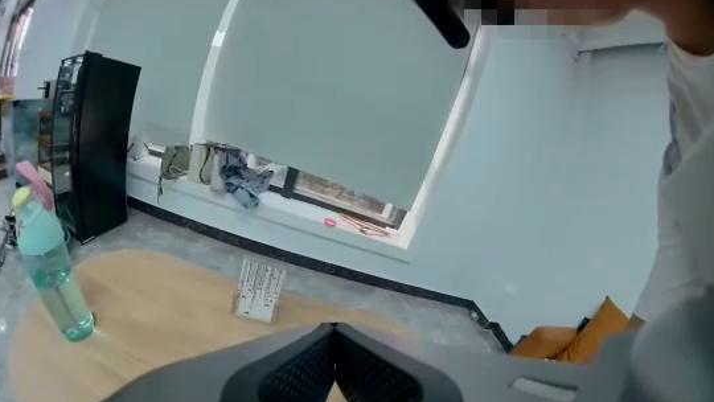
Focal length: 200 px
Operator: Set the gripper width for the small card stand: how wide is it? I need it in centimeters. Format: JSON
Robot: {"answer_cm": 9.6}
Operator: Find the distance between the small card stand and the camera. I need it in centimeters. Format: JSON
Robot: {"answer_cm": 40.7}
